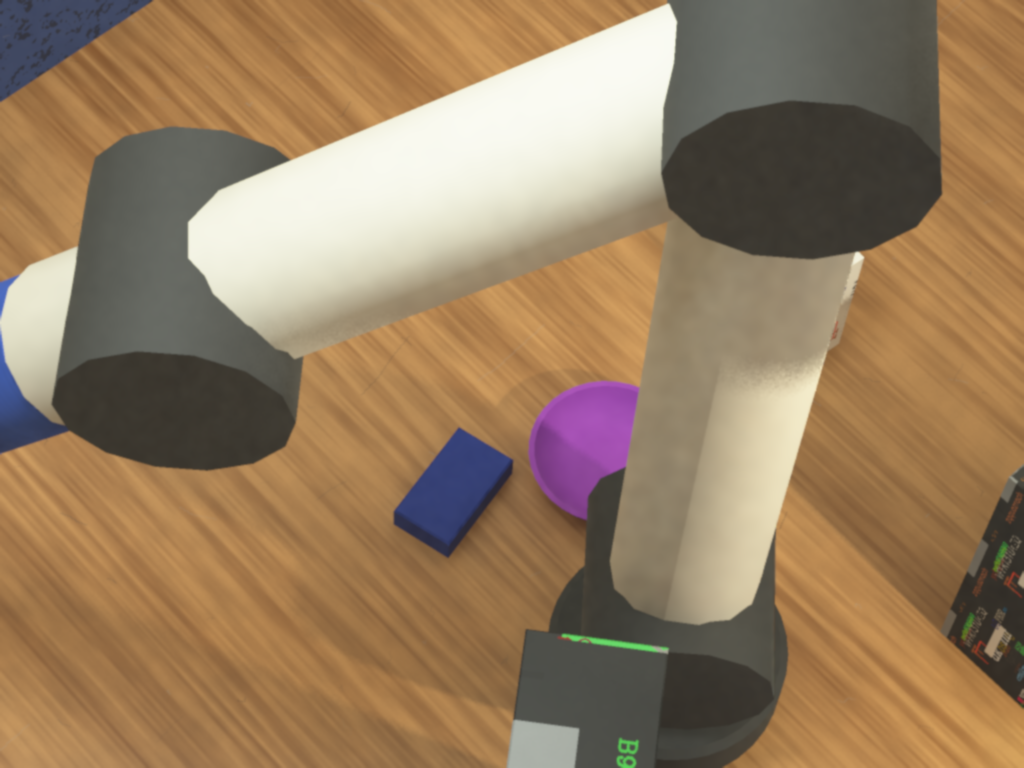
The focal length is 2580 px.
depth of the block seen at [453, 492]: 1.34 metres
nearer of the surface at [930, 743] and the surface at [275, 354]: the surface at [275, 354]
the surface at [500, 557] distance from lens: 1.34 metres
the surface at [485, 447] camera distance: 1.35 metres
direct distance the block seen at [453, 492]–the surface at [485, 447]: 0.03 metres
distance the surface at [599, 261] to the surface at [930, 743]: 0.33 metres
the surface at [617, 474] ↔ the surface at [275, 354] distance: 0.31 metres
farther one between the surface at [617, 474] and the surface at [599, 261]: the surface at [599, 261]
